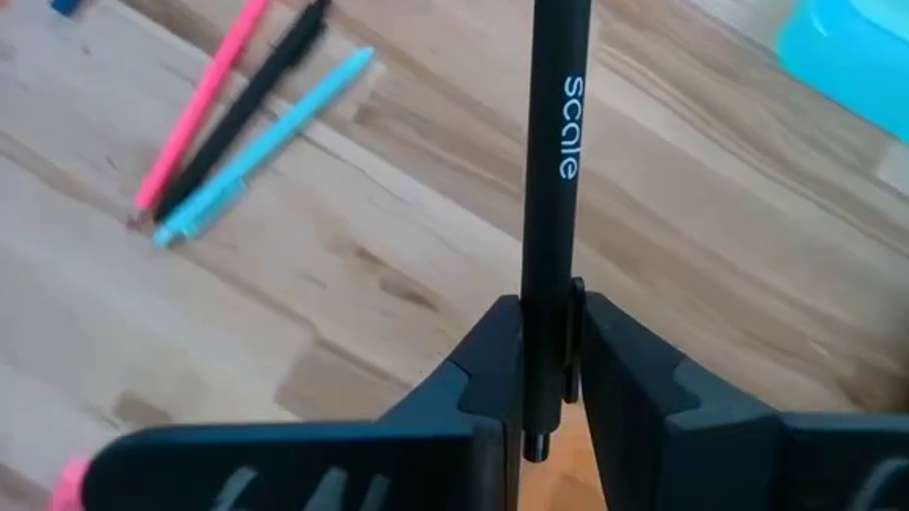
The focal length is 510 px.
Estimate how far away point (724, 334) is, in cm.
26.8
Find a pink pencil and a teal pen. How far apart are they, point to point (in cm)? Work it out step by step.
Pink pencil: at (181, 137), depth ≈ 26.0 cm
Teal pen: at (202, 207), depth ≈ 25.7 cm
Difference across the image ≈ 3.9 cm
Depth difference = 26.0 - 25.7 = 0.3 cm
Distance = sqrt(difference across the image^2 + depth difference^2) = sqrt(3.9^2 + 0.3^2) = 3.9 cm
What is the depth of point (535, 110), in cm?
9.0
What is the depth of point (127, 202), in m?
0.257
